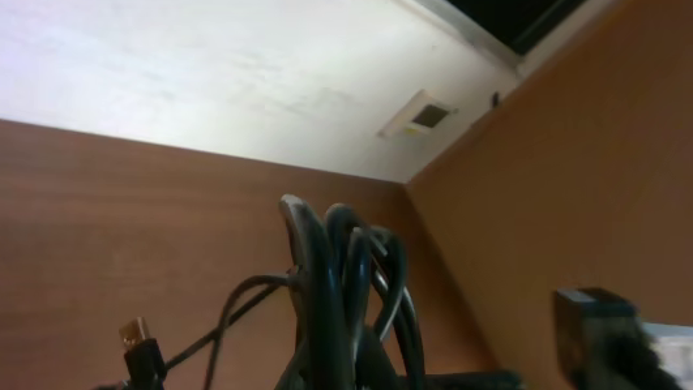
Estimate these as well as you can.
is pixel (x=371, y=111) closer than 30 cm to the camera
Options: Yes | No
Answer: No
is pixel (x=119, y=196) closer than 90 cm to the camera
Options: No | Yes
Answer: Yes
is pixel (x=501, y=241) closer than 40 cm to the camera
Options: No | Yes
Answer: No
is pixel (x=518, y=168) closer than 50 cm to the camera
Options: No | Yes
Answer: No
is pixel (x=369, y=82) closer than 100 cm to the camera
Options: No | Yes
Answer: Yes
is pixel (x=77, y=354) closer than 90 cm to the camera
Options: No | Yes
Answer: Yes
